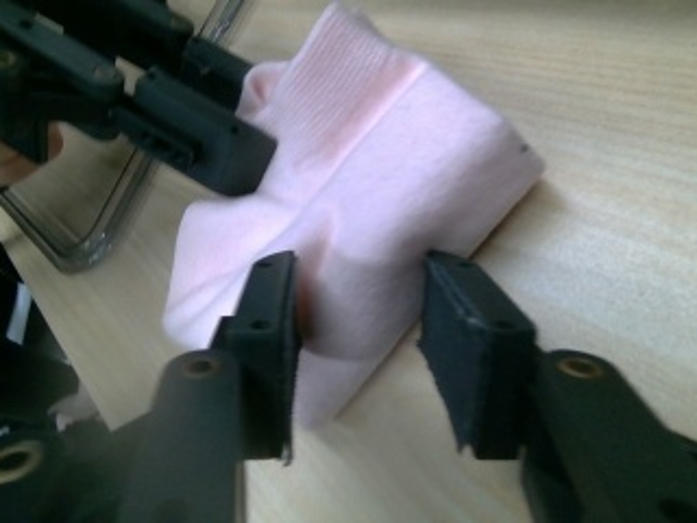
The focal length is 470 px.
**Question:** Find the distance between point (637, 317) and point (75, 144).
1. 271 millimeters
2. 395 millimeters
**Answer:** 1. 271 millimeters

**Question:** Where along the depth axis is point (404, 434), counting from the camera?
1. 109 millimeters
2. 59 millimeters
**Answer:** 1. 109 millimeters

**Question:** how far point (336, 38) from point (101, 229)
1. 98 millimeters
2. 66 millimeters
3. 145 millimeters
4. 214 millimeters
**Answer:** 3. 145 millimeters

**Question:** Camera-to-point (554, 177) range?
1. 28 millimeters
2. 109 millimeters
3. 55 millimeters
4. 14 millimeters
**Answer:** 2. 109 millimeters

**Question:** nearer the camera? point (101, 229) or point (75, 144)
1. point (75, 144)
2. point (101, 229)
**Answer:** 2. point (101, 229)

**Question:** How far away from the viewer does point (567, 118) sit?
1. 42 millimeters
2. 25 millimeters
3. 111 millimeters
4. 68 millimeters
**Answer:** 3. 111 millimeters

